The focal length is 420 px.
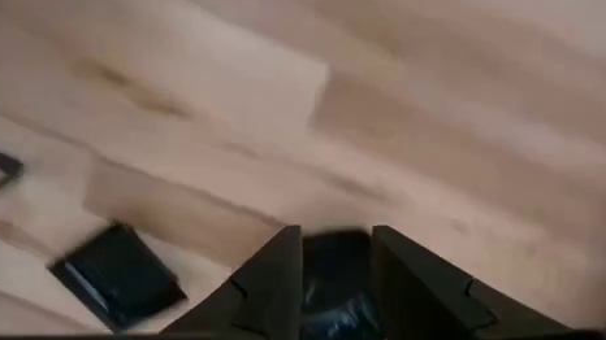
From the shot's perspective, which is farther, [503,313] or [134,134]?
[134,134]

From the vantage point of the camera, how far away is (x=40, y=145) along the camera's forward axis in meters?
0.227

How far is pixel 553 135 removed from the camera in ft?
0.646

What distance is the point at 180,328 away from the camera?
2.28 inches

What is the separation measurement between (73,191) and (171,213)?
2.28 inches

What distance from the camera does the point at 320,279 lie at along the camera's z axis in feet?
0.752

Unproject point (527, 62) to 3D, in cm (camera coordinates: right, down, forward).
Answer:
(9.9, -4.7, 18.5)

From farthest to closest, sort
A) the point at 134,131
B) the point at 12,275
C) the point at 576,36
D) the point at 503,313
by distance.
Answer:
1. the point at 12,275
2. the point at 134,131
3. the point at 576,36
4. the point at 503,313

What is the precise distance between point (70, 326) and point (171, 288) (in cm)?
9.1

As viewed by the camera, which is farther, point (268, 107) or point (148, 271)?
point (148, 271)

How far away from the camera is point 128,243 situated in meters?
0.237

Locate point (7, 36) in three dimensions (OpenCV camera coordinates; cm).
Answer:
(-14.7, -6.6, 20.5)

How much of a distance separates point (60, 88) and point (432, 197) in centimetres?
19.9

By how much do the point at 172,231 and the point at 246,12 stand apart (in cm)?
12.8

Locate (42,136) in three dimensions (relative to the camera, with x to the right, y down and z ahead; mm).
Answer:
(-142, -18, 225)

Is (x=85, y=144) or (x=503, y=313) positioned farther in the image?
(x=85, y=144)

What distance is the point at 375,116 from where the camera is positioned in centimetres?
20.2

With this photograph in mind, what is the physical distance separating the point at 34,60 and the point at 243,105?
0.109 meters

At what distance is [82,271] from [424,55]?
22.4 centimetres

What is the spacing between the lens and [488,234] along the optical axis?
0.722ft

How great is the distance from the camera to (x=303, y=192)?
0.725 ft

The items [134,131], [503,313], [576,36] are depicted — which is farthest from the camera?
[134,131]

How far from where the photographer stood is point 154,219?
23.8 cm
